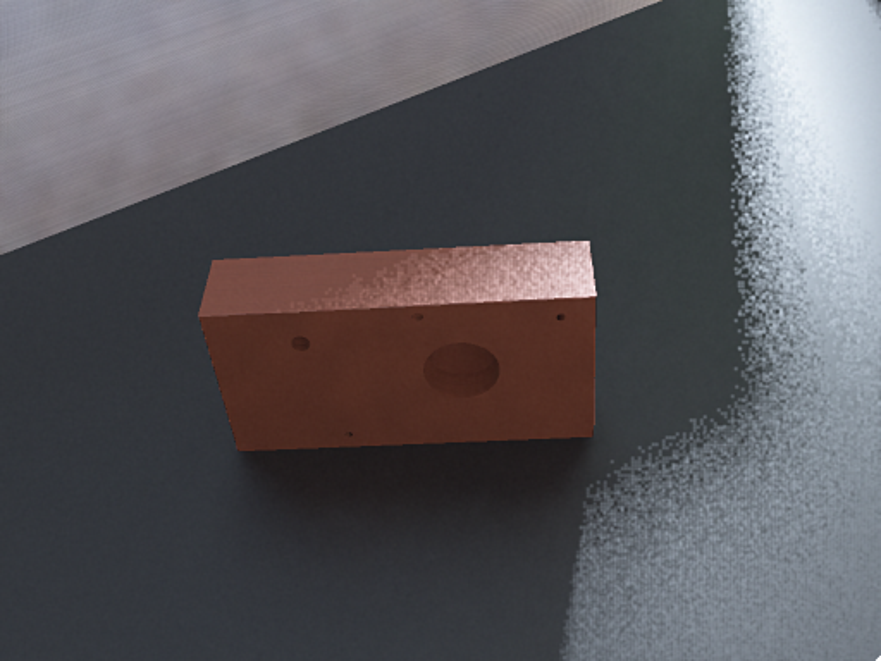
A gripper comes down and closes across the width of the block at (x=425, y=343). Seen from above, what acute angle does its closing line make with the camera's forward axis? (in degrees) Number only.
1
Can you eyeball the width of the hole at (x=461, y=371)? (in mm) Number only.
42
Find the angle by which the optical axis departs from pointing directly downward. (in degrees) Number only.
48
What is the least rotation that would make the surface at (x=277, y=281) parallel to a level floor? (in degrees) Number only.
0
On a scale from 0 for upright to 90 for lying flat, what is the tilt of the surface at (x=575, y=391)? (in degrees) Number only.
0
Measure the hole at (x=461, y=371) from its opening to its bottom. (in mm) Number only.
19
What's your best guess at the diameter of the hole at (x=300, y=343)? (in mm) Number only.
11
